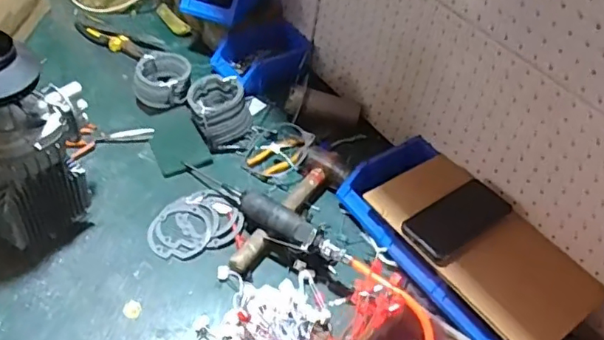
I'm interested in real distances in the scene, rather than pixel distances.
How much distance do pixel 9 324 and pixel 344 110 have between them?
2.131ft

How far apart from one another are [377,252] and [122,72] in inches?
25.72

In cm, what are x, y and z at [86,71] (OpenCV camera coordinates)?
(-44.7, -20.5, 114.6)

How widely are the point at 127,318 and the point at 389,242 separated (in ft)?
1.324

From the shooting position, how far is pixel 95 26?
1.201m

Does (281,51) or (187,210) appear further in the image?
(281,51)

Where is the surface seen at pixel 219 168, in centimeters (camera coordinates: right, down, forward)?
(-14.5, -0.3, 97.3)

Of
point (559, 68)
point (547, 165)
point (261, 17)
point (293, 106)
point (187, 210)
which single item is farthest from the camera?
point (261, 17)

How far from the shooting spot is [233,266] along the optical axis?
81.9 cm

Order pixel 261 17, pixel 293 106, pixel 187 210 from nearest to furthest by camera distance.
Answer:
pixel 187 210 < pixel 293 106 < pixel 261 17

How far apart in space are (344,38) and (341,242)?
0.404 m

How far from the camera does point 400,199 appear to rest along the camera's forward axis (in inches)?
33.60

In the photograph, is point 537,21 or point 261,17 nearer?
point 537,21

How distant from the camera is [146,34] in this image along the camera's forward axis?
122.7cm

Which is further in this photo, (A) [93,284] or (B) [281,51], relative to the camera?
(B) [281,51]

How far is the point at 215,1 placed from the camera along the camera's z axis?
3.711ft

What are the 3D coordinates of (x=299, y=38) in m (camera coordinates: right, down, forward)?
(-0.005, -0.273, 1.143)

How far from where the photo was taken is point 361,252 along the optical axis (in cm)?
87.9

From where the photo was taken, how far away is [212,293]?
81.7 cm

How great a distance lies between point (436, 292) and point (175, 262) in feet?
1.292

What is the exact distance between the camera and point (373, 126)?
1.067m

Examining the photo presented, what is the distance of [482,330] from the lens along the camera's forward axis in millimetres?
761

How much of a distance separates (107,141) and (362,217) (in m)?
0.480
